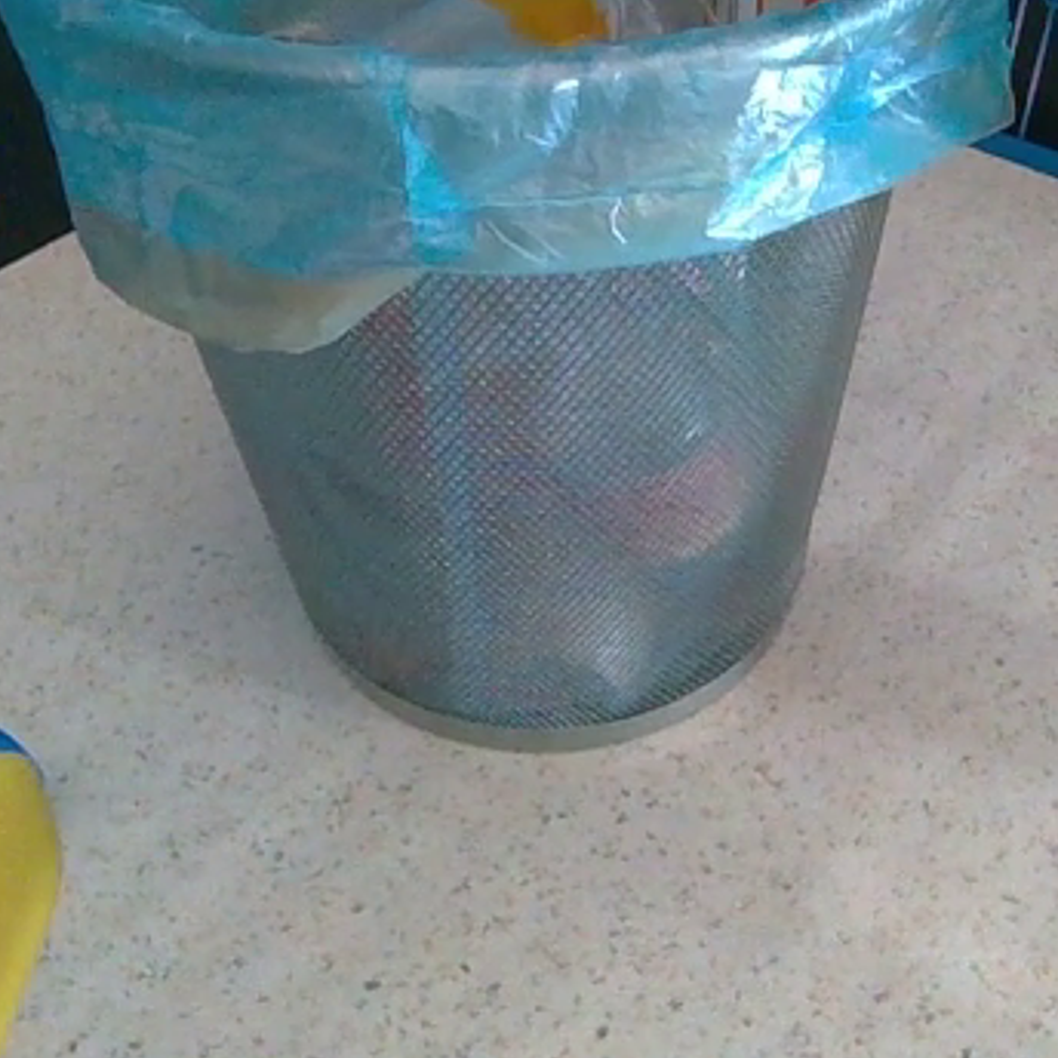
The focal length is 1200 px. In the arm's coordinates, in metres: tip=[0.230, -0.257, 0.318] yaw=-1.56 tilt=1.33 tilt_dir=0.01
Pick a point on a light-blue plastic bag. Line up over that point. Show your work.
Light-blue plastic bag: pixel (561, 146)
Going straight down, the gripper lands: below the image
Offset right in the image ≈ -0.015 m
Offset up in the image ≈ 0.161 m
Image right, in the arm's axes = (cos(yaw), sin(yaw)) = (cos(-1.56), sin(-1.56)) = (0.011, -1.000)
Image up, in the arm's axes = (-sin(yaw), cos(yaw)) = (1.000, 0.011)
Move = offset right * image right + offset up * image up = -0.015 * (0.011, -1.000) + 0.161 * (1.000, 0.011) = (0.161, 0.017) m
Goal = tip + move = (0.230, -0.257) + (0.161, 0.017) = (0.391, -0.240) m
Length of the move = sqrt(0.161^2 + 0.017^2) = 0.162 m
Lined up before the move (within 0.02 m)? 0.162 >= 0.02, so no
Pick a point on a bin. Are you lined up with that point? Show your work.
Bin: pixel (561, 484)
Going straight down, the gripper lands: below the image
Offset right in the image ≈ -0.021 m
Offset up in the image ≈ 0.187 m
Image right, in the arm's axes = (cos(yaw), sin(yaw)) = (cos(-1.56), sin(-1.56)) = (0.011, -1.000)
Image up, in the arm's axes = (-sin(yaw), cos(yaw)) = (1.000, 0.011)
Move = offset right * image right + offset up * image up = -0.021 * (0.011, -1.000) + 0.187 * (1.000, 0.011) = (0.187, 0.023) m
Goal = tip + move = (0.230, -0.257) + (0.187, 0.023) = (0.417, -0.234) m
Length of the move = sqrt(0.187^2 + 0.023^2) = 0.188 m
Lined up (within 0.02 m)? 0.188 >= 0.02, so no
